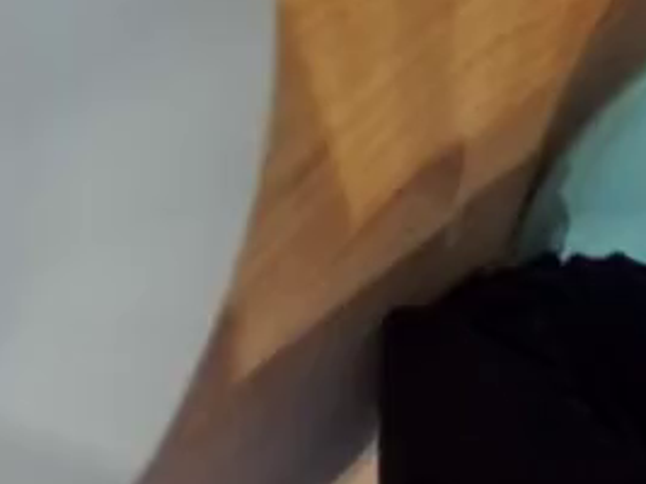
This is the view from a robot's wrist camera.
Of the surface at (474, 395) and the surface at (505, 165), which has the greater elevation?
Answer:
The one that's higher is the surface at (474, 395).
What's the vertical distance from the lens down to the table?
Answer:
The lens's height over the table is 0.055 meters.
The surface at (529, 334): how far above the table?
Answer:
Relative to the table, the height of the surface at (529, 334) is 0.027 meters.
